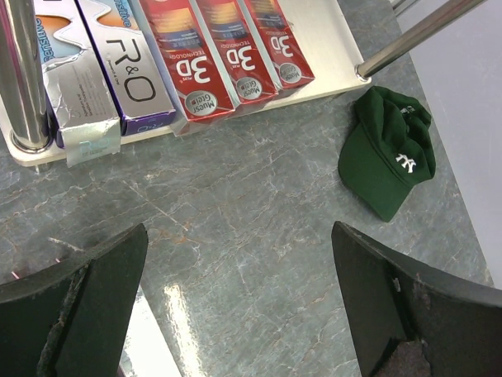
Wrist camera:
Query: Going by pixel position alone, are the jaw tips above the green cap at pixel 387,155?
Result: no
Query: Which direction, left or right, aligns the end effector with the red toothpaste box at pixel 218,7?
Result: left
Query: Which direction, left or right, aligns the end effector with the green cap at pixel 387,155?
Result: right
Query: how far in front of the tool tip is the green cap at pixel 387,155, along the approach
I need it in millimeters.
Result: 292 mm
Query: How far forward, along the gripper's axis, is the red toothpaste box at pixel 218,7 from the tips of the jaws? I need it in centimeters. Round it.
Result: 30 cm
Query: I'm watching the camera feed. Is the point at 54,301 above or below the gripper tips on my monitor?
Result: below
